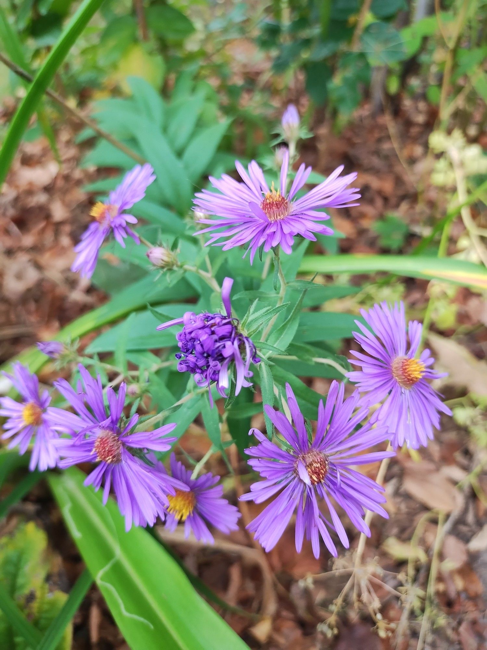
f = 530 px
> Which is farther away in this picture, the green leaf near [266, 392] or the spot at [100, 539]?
The spot at [100, 539].
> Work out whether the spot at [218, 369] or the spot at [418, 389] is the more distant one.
The spot at [418, 389].
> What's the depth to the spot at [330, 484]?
138 millimetres.
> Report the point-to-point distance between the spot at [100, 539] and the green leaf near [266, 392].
91 millimetres.
